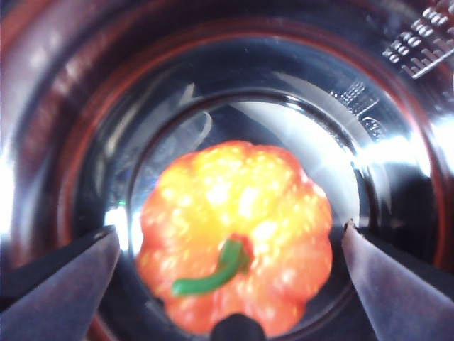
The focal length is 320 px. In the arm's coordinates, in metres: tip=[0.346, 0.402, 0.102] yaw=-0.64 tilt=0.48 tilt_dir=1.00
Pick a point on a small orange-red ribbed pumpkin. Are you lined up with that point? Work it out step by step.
Small orange-red ribbed pumpkin: at (238, 273)
Where the gripper would land: (232, 231)
Offset right in the picture ~ 0.003 m
Offset up in the picture ~ -0.010 m
Picture right, in the arm's axes = (cos(yaw), sin(yaw)) = (cos(-0.64), sin(-0.64)) = (0.802, -0.597)
Picture up, in the arm's axes = (-sin(yaw), cos(yaw)) = (0.597, 0.802)
Move = offset right * picture right + offset up * picture up = 0.003 * (0.802, -0.597) + (-0.010) * (0.597, 0.802) = (-0.004, -0.010) m
New position = tip + move = (0.346, 0.402) + (-0.004, -0.010) = (0.342, 0.392) m
Length of the move = sqrt((-0.004)**2 + (-0.010)**2) = 0.011 m
Lined up (within 0.02 m)? 0.011 < 0.02, so yes
